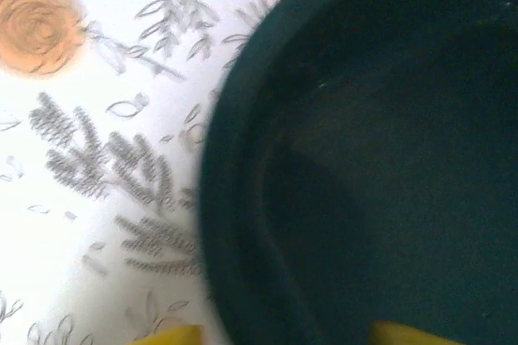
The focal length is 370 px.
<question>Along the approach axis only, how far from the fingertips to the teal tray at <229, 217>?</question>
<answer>0.039 m.</answer>
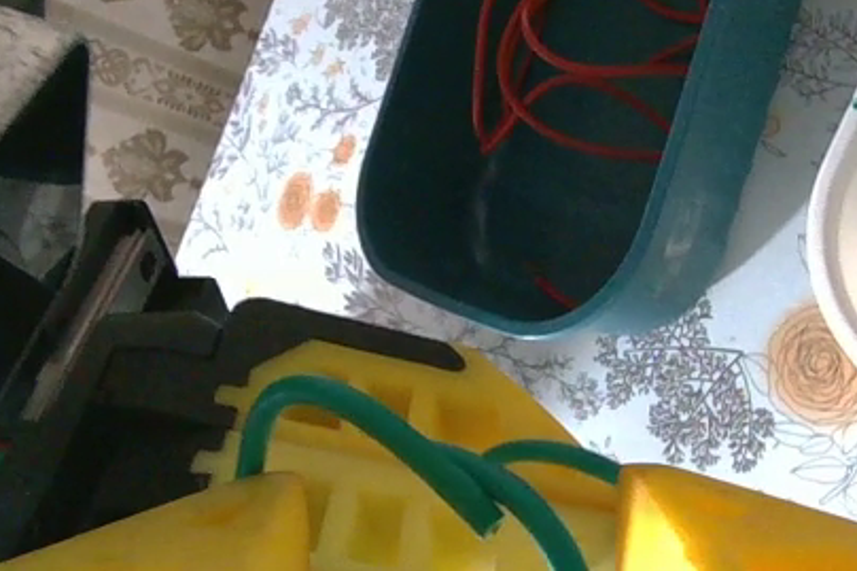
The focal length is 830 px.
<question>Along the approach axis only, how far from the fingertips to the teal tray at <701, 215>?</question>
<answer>0.177 m.</answer>
